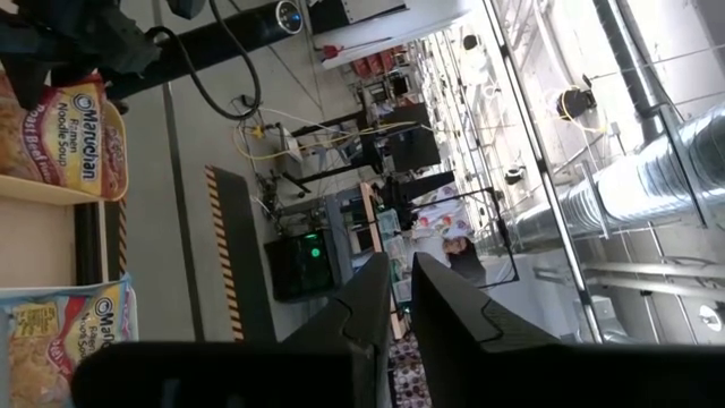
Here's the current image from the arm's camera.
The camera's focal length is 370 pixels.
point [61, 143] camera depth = 42.1 centimetres
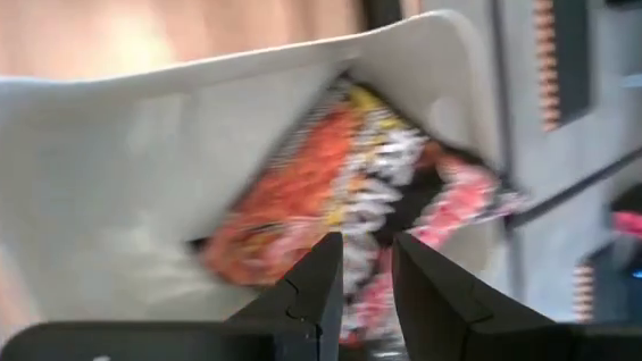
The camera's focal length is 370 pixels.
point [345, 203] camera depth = 16.2 centimetres
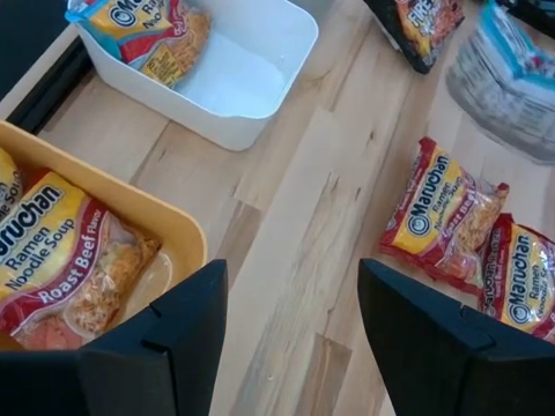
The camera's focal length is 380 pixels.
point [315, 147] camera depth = 42.0 centimetres
